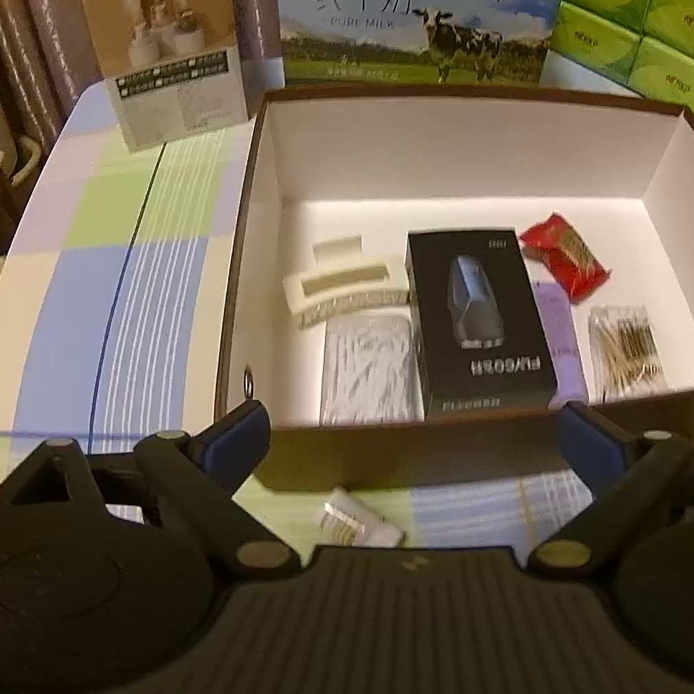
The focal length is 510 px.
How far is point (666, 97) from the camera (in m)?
0.54
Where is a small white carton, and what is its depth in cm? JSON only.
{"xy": [165, 45], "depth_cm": 37.3}
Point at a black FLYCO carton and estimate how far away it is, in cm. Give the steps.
Pixel: (477, 320)
Edges: (414, 325), (538, 314)
Apparent size = sqrt((538 - 414)**2 + (325 - 314)**2) = 124 px
Physical size ~ 7.9 cm
Distance = focal length * physical size / apparent size = 510 * 7.9 / 124 = 32.5 cm
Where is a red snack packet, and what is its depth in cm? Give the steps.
Pixel: (563, 255)
Edges: (535, 224), (594, 291)
Apparent size = sqrt((594 - 535)**2 + (291 - 224)**2) = 89 px
Physical size ~ 7.0 cm
Distance = focal length * physical size / apparent size = 510 * 7.0 / 89 = 40.1 cm
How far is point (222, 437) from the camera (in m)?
0.11
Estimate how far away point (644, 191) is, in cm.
44.0
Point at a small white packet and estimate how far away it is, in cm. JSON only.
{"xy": [357, 521], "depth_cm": 25.7}
